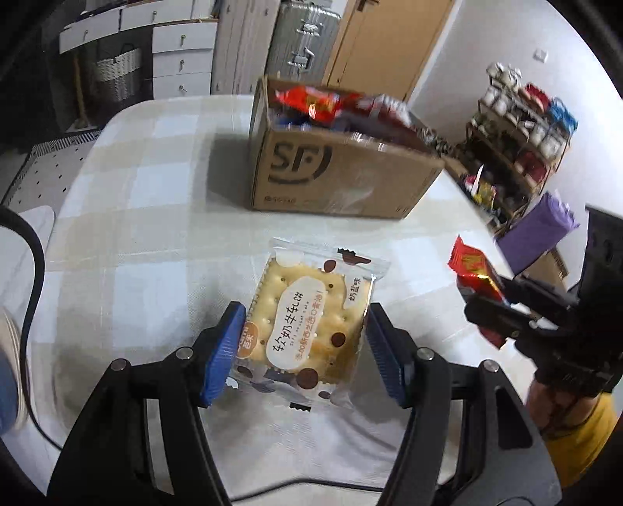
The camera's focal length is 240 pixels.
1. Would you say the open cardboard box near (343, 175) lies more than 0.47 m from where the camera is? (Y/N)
N.
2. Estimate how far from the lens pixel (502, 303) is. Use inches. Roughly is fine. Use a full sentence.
The estimated depth of pixel (502, 303) from the camera is 5 in.
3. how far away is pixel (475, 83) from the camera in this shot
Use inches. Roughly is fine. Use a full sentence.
The distance from the camera to pixel (475, 83) is 50 in.
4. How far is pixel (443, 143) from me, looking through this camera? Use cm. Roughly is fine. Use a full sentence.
Looking through the camera, pixel (443, 143) is about 158 cm away.
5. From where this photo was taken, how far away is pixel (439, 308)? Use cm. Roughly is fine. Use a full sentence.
In camera coordinates, pixel (439, 308) has a depth of 25 cm.
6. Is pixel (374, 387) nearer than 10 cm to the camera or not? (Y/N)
N.
